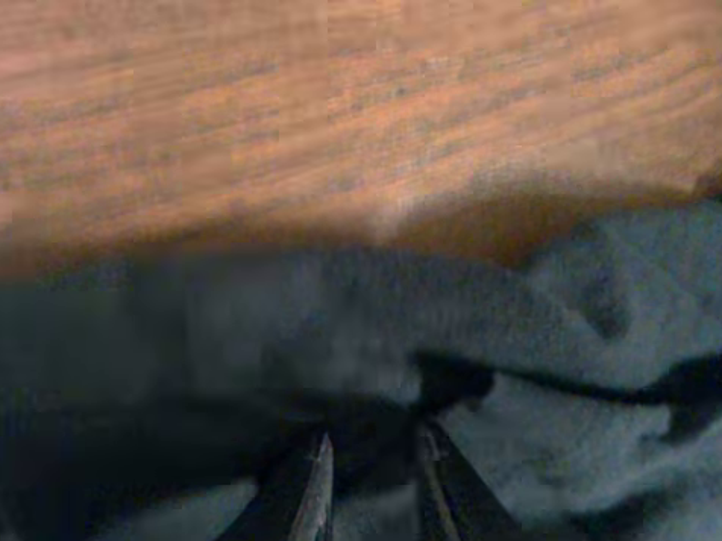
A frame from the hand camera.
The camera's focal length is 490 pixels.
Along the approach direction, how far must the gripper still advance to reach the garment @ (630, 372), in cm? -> 3.0 centimeters
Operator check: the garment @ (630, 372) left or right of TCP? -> right
